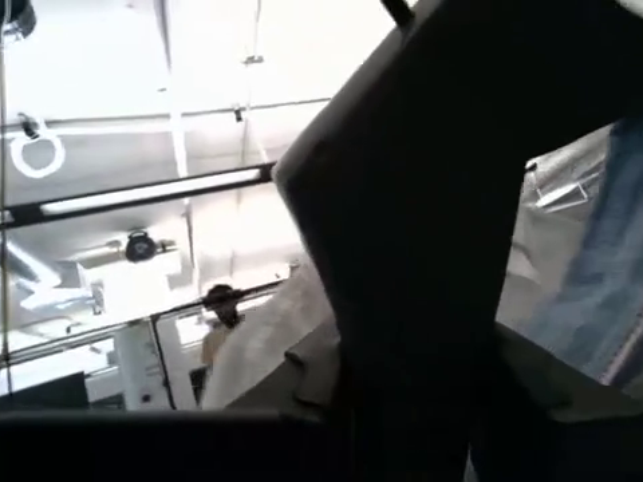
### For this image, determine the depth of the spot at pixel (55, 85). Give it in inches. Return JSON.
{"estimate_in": 87.7}

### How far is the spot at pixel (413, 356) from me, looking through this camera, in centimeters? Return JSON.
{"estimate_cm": 7.8}

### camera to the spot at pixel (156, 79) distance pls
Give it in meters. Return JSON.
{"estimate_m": 2.385}

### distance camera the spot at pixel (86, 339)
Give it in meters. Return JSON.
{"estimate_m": 3.858}

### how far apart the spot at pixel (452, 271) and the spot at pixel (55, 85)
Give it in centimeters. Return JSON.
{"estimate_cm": 262.6}

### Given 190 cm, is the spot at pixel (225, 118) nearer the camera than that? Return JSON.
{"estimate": false}

